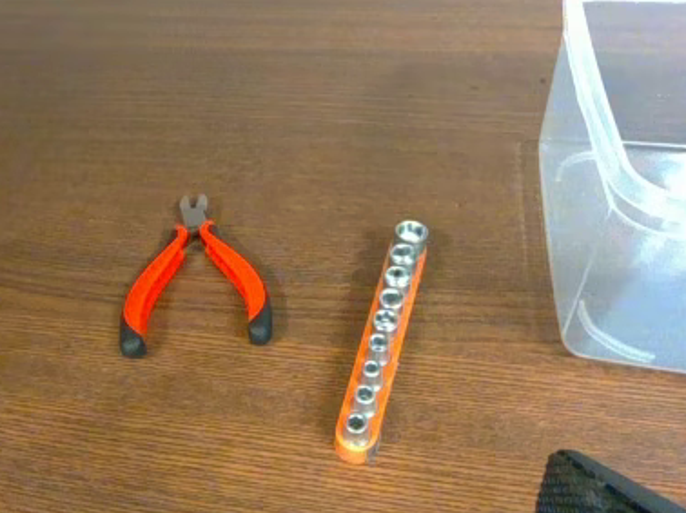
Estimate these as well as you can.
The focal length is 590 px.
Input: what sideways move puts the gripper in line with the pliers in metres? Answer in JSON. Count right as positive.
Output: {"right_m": -0.037}
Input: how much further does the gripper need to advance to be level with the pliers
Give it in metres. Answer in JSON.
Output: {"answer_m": 0.230}
